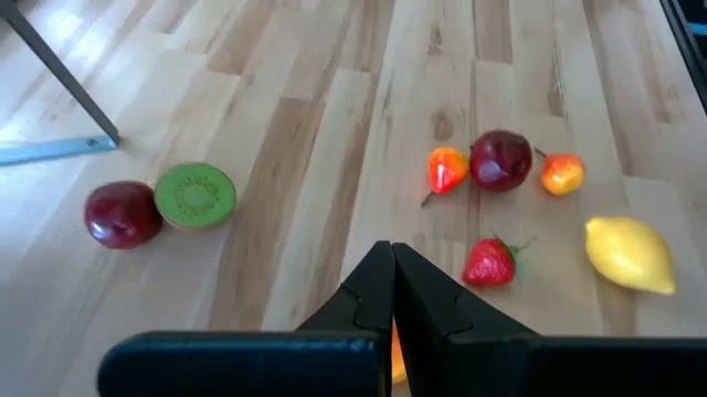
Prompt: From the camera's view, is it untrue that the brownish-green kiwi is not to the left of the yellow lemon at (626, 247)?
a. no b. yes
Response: b. yes

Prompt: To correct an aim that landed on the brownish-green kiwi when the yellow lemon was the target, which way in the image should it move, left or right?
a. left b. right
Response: b. right

